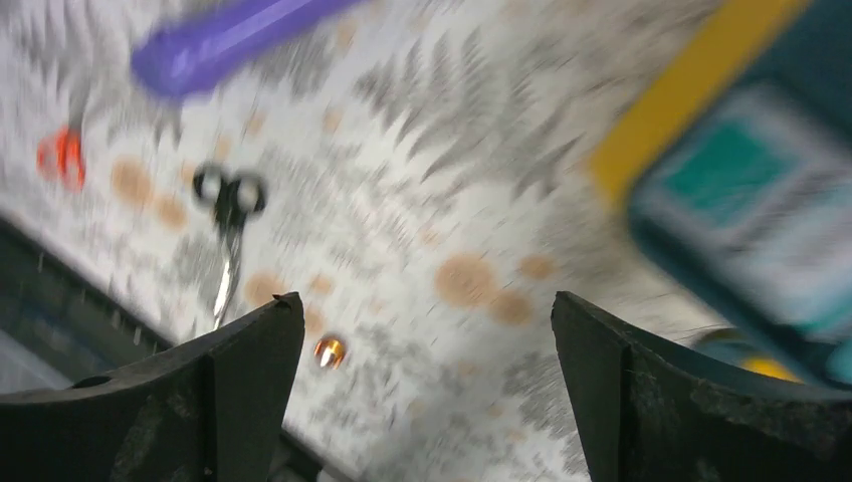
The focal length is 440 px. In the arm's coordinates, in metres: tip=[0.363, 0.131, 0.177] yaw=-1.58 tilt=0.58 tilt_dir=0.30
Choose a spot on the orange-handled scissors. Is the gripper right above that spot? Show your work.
Orange-handled scissors: at (60, 163)
Going straight down, the gripper lands at: (477, 196)
Gap right in the picture ≈ -0.357 m
Gap up in the picture ≈ 0.017 m
Picture right, in the arm's axes = (cos(yaw), sin(yaw)) = (cos(-1.58), sin(-1.58)) = (-0.009, -1.000)
Picture up, in the arm's axes = (-sin(yaw), cos(yaw)) = (1.000, -0.009)
Move = gap right * picture right + gap up * picture up = -0.357 * (-0.009, -1.000) + 0.017 * (1.000, -0.009) = (0.020, 0.357) m
New position = tip + move = (0.363, 0.131) + (0.020, 0.357) = (0.383, 0.488) m
Length of the move = sqrt(0.020^2 + 0.357^2) = 0.358 m
Lined up (within 0.02 m)? 0.358 >= 0.02, so no
